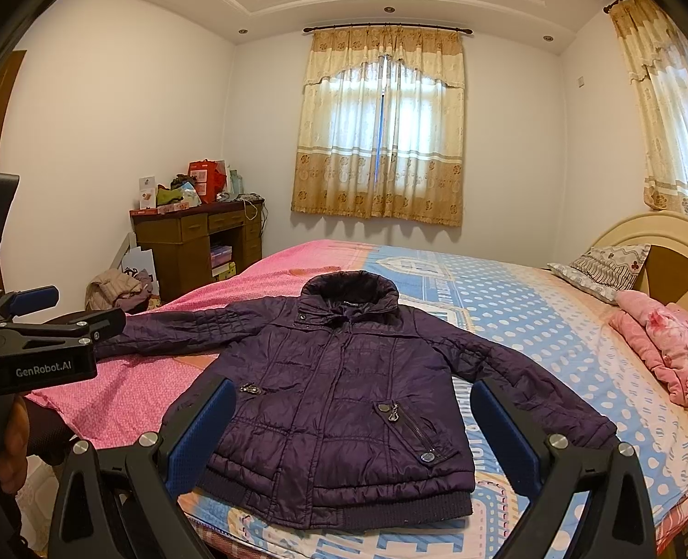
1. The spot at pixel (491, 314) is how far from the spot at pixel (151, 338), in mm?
854 millimetres
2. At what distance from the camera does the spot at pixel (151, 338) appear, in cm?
44.2 centimetres
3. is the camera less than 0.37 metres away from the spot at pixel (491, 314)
no
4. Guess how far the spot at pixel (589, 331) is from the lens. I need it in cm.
63.0 centimetres
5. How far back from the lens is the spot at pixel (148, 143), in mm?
1633 millimetres
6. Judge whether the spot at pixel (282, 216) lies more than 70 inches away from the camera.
yes
